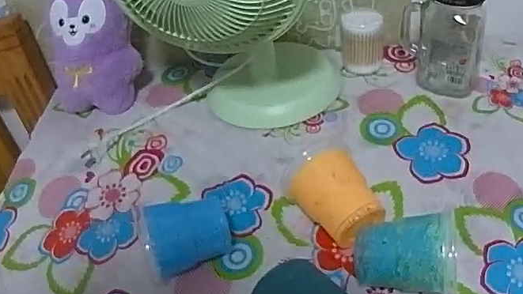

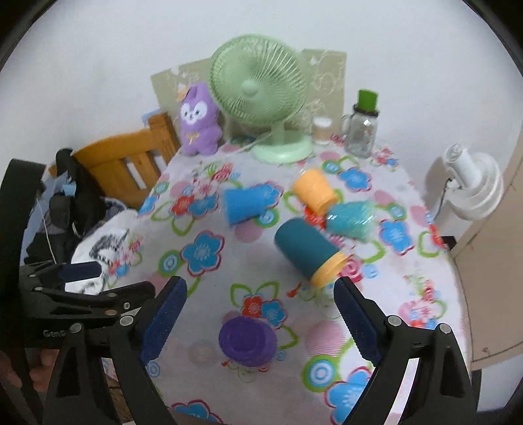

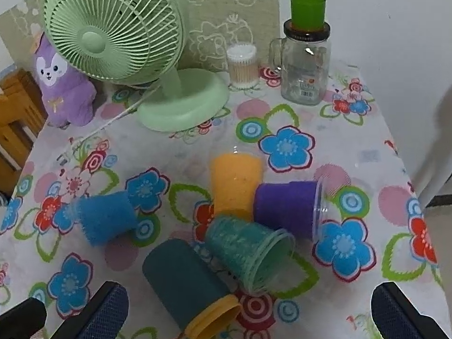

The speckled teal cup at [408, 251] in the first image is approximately 8.0 cm in width.
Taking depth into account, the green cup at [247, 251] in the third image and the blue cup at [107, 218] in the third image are 18.5 cm apart.
